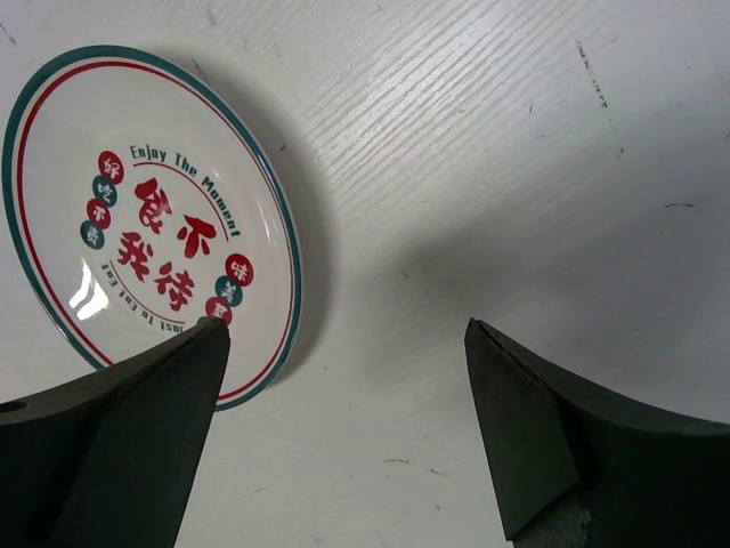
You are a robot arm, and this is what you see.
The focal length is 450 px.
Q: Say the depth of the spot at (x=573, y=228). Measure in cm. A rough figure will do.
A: The estimated depth of the spot at (x=573, y=228) from the camera is 18 centimetres.
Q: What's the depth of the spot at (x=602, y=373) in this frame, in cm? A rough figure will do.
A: The spot at (x=602, y=373) lies at roughly 20 centimetres from the camera.
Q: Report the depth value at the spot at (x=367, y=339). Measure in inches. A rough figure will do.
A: The camera is separated from the spot at (x=367, y=339) by 9 inches.
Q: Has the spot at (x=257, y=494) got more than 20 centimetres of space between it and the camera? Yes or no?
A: yes
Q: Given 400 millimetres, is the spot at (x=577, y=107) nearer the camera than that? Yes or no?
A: yes
